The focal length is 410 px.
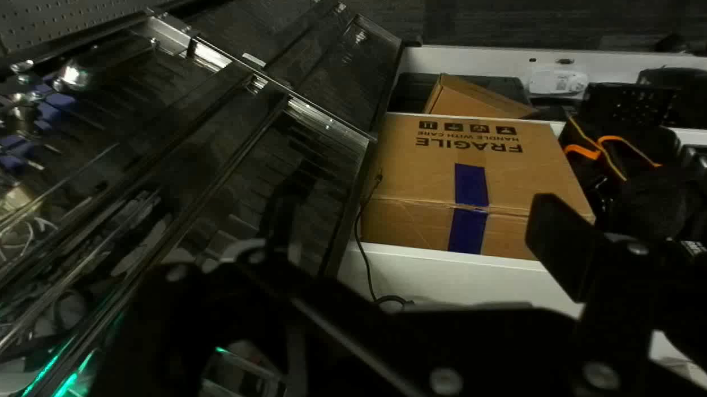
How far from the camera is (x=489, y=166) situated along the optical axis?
67.4 centimetres

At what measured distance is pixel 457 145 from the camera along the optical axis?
0.733 meters

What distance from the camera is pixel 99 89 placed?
18.25 inches

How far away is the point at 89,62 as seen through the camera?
18.71 inches

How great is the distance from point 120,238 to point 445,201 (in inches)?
16.42

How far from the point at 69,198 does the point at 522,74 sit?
3.664 ft

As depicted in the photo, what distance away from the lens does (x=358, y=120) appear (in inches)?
27.34

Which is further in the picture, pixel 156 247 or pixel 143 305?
pixel 156 247

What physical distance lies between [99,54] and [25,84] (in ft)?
0.332

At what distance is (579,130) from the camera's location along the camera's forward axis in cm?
74.5

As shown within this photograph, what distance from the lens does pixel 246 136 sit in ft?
1.733

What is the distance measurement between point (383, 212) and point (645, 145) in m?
0.475

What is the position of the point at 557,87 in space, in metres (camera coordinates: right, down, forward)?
(0.538, -0.293, 1.096)

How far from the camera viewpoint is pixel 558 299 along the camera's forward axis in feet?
1.708

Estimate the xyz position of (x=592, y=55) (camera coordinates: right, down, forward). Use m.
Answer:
(0.618, -0.370, 1.078)

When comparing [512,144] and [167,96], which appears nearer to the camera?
[167,96]

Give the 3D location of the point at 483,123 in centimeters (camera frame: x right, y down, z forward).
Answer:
(25.1, -14.4, 80.2)

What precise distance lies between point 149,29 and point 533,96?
955 millimetres

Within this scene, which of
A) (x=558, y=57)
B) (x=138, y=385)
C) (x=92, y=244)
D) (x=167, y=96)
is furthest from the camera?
(x=558, y=57)

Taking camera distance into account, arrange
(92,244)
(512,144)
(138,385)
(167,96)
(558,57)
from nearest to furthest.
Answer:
(138,385)
(92,244)
(167,96)
(512,144)
(558,57)

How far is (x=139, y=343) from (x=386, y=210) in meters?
0.545

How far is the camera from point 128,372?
0.245 ft

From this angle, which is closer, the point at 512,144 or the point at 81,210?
the point at 81,210
